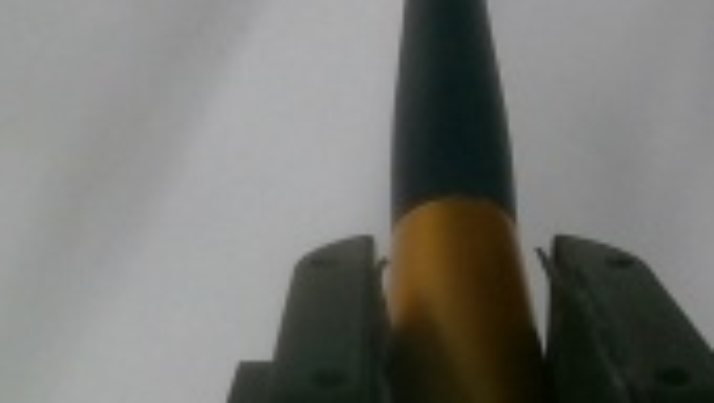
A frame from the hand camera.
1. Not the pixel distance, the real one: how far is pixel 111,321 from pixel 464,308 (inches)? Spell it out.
Five inches.
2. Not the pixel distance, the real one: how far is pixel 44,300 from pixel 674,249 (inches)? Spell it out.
Six inches.
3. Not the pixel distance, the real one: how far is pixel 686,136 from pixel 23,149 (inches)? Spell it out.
Six inches.
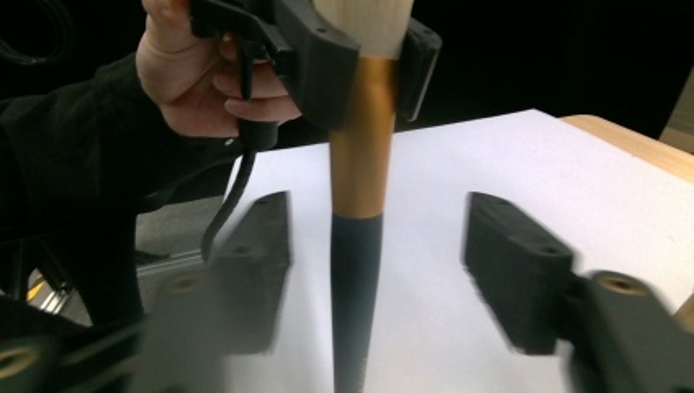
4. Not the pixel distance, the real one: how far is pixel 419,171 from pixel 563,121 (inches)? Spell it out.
Twelve inches.
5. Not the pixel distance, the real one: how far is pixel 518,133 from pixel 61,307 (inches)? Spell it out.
Sixty-two inches.
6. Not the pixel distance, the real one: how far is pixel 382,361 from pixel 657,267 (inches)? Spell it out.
Nine inches.
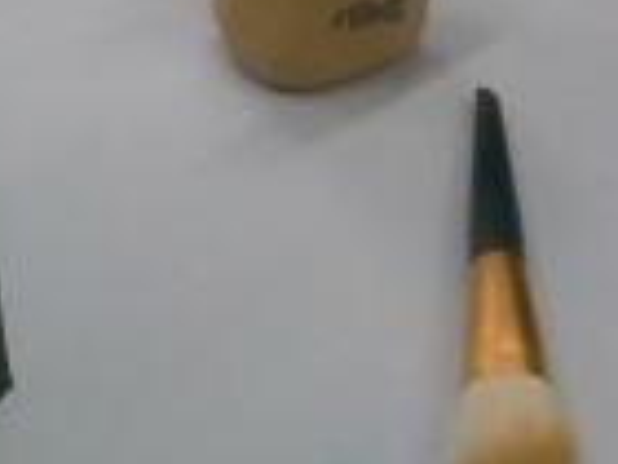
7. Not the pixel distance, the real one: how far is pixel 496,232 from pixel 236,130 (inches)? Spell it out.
Four inches.
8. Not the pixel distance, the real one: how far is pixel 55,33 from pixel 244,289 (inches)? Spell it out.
Six inches.
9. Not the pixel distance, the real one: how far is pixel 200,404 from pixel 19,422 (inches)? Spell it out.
Two inches.
